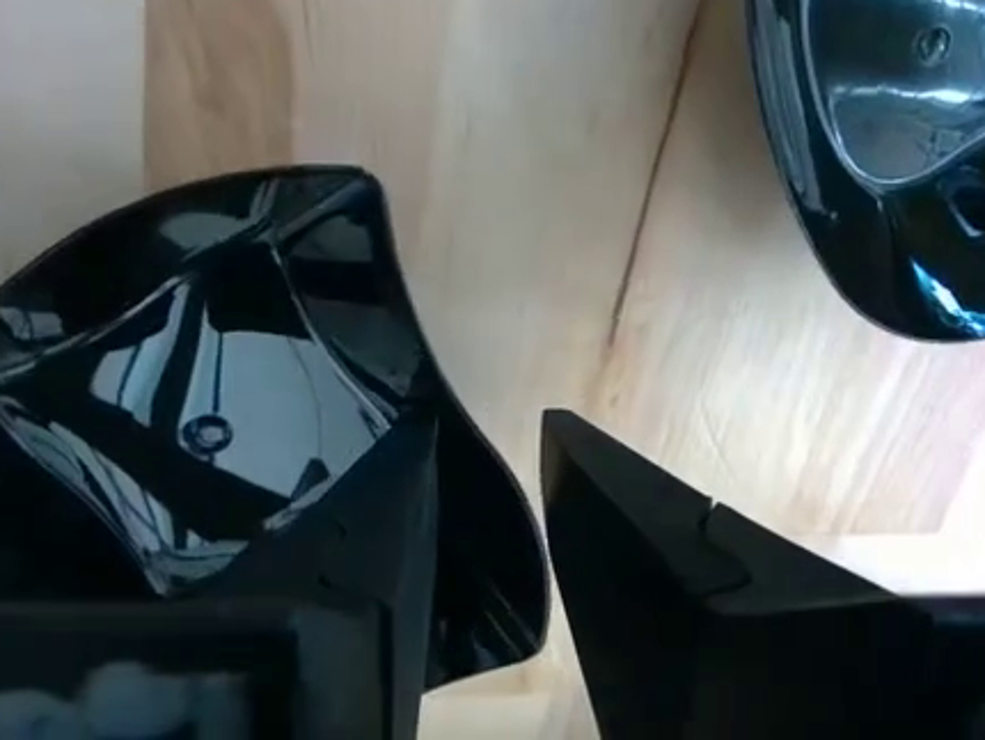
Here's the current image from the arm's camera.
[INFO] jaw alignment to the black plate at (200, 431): Left 1.6 in and up 0.4 in
